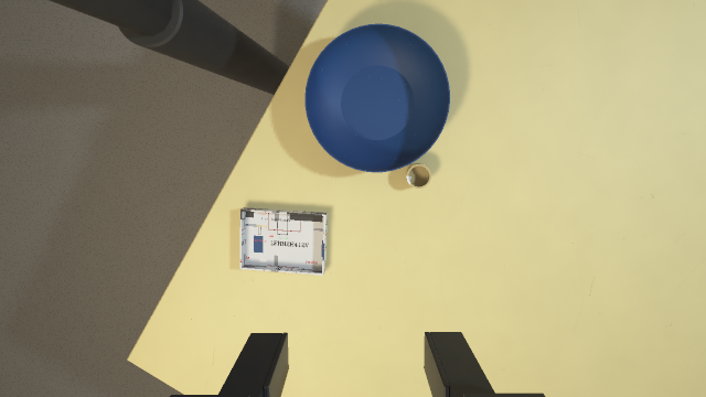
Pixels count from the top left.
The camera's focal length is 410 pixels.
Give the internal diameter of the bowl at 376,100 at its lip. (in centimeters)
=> 16.3cm
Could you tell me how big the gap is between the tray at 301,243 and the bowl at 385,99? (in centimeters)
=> 7.5cm
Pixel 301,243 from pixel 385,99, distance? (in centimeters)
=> 21.7cm
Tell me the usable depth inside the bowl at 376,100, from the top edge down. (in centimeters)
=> 4.6cm
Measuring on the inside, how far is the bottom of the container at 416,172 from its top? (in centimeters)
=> 1.8cm
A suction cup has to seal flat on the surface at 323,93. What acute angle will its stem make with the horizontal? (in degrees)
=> 50 deg
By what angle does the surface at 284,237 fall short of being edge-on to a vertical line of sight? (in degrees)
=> 90 deg
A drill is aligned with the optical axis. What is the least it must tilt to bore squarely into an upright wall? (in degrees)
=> 80 deg
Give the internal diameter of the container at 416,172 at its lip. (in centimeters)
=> 2.6cm
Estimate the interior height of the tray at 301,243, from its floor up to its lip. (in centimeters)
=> 1.5cm
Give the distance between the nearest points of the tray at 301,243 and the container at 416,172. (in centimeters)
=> 11.2cm
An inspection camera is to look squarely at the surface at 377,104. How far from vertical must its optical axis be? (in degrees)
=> 0 deg
